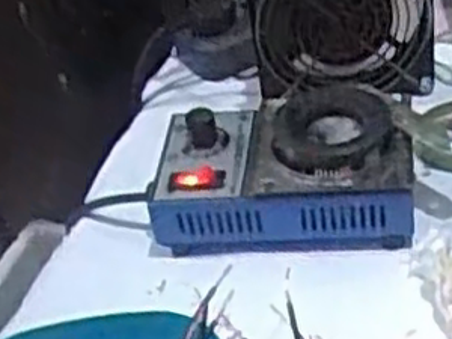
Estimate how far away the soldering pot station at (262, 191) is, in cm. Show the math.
Edges: (147, 189), (414, 177)
Real span ≈ 15.9 cm
Span in the image = √((414 - 147)² + (189 - 177)²) = 267 px
Focal length ≈ 980 px
Distance from the camera = focal length × real span / span in the image = 980 × 15.9 / 267 = 58.4 cm
